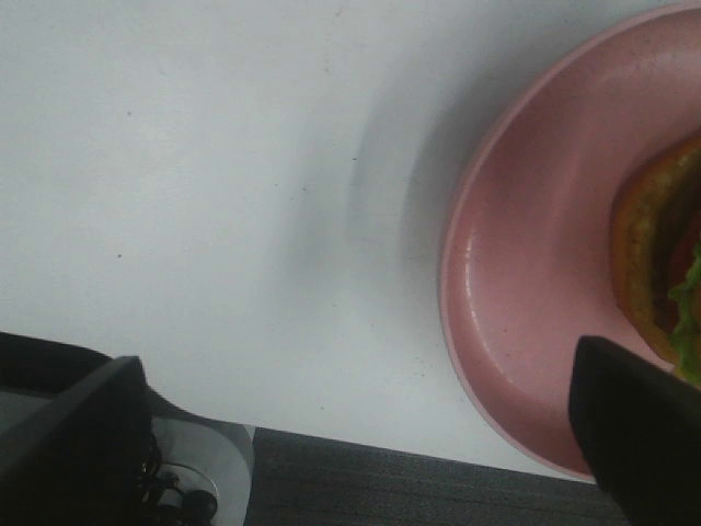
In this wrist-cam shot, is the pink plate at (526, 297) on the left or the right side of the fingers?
right
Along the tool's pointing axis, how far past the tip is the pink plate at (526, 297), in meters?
0.118 metres
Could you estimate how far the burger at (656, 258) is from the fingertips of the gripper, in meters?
0.173 metres
